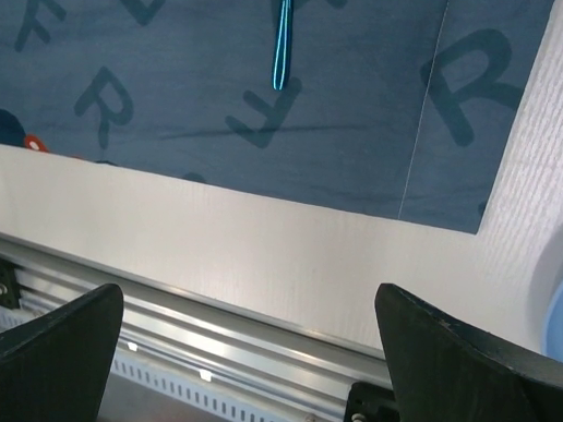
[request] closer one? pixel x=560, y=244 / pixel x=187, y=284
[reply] pixel x=560, y=244
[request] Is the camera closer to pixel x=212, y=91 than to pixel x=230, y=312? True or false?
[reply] true
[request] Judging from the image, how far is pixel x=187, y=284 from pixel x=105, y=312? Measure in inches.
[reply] 10.9
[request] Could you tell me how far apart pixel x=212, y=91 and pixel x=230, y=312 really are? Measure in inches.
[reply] 7.9
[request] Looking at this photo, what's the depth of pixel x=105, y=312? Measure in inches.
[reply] 5.0
